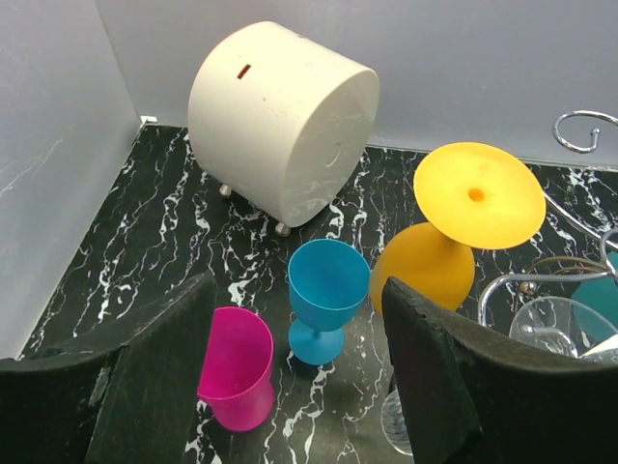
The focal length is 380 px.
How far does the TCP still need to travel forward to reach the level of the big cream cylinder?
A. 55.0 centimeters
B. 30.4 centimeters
B
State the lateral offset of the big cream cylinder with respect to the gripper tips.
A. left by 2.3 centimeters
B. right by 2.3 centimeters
A
